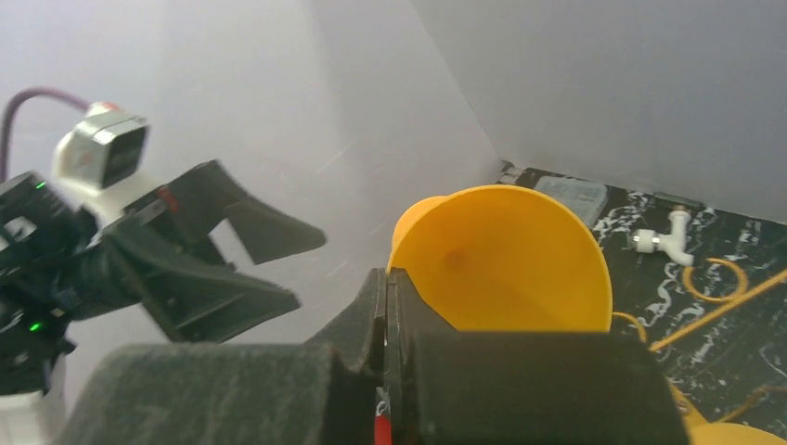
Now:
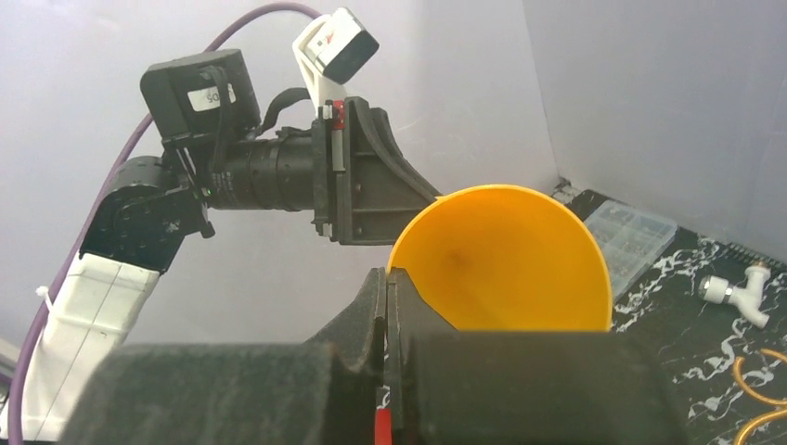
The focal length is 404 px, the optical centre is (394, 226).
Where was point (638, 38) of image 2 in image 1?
[521, 29]
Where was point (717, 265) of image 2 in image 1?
[647, 216]
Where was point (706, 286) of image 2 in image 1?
[637, 239]
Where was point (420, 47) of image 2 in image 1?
[332, 80]
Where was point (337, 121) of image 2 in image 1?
moved
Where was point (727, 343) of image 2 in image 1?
[662, 288]
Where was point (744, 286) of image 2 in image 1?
[669, 231]
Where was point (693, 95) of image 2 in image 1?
[581, 70]
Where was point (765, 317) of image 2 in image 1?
[690, 257]
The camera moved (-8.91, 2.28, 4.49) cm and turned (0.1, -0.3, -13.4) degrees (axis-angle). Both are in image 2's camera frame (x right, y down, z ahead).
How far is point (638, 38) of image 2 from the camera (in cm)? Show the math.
In image 1: (521, 29)
Lens distortion: small
With the camera's turn undone = (521, 29) rotated by (-0.1, 0.3, 13.4) degrees = (565, 65)
Shift in x = 565 − 638 = -73 px
Pixels from centre = 565 − 394 = 171 px
Depth = (focal length × move right − pixels from centre × move ahead) / shift = (404 × (-8.91) − 171 × 4.49) / (-73) = (-3599.64 − 767.79) / (-73) = -4367.43 / (-73) = 59.8 cm
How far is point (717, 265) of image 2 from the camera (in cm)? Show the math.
In image 1: (647, 216)
Lens distortion: small
With the camera's turn undone = (647, 216) rotated by (-0.1, 0.3, 13.4) degrees = (645, 276)
Shift in x = 645 − 717 = -72 px
Pixels from centre = 645 − 394 = 251 px
Depth = (focal length × move right − pixels from centre × move ahead) / shift = (404 × (-8.91) − 251 × 4.49) / (-72) = (-3599.64 − 1126.99) / (-72) = -4726.63 / (-72) = 65.6 cm
